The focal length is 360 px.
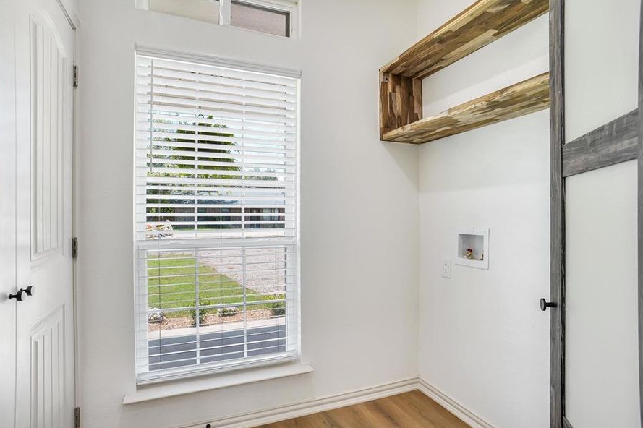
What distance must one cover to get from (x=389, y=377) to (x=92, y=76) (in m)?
2.41

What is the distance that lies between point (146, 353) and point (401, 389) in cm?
158

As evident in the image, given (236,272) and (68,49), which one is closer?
(68,49)

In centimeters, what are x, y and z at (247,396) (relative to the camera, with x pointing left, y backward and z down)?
(42, -204, 102)

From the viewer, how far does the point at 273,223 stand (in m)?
2.14

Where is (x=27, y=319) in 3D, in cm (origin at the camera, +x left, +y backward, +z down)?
(98, -122, 35)

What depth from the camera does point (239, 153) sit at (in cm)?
206

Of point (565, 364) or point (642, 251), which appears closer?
point (642, 251)

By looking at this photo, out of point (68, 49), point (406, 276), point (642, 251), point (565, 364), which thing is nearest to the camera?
point (642, 251)

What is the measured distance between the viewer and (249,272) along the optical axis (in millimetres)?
2118

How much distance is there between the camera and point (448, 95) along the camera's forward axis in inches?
86.3

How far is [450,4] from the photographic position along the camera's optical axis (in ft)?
6.96

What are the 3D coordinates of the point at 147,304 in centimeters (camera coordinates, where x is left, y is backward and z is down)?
(91, -191, 47)

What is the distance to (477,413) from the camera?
6.60 feet

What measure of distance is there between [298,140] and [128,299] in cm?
125

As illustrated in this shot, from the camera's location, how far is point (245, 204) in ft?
6.82

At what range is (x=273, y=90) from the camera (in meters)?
2.13

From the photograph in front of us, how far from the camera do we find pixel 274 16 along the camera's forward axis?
2181 mm

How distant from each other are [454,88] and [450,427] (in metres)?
1.93

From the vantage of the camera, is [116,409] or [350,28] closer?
[116,409]

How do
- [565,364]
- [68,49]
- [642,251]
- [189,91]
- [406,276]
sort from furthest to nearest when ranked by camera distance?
1. [406,276]
2. [189,91]
3. [68,49]
4. [565,364]
5. [642,251]

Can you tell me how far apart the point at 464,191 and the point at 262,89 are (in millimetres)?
1298

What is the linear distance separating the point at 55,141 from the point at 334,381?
6.31 ft
